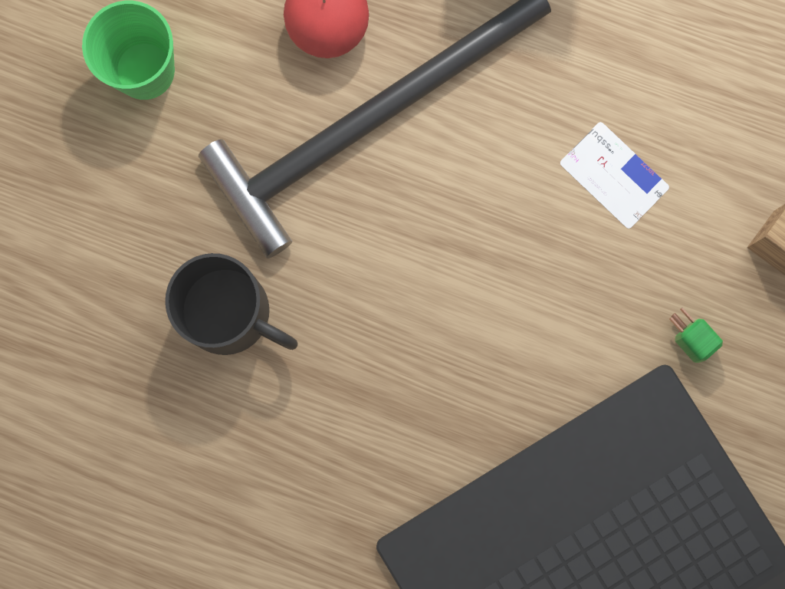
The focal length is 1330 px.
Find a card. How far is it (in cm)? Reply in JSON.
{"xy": [614, 175], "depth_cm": 118.7}
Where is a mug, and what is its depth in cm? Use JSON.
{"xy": [220, 306], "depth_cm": 117.0}
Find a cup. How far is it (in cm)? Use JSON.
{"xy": [130, 49], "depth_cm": 119.8}
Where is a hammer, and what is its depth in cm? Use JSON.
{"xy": [353, 126], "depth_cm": 116.8}
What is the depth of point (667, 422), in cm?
114.9
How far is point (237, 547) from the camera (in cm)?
114.9
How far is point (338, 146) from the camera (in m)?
1.169
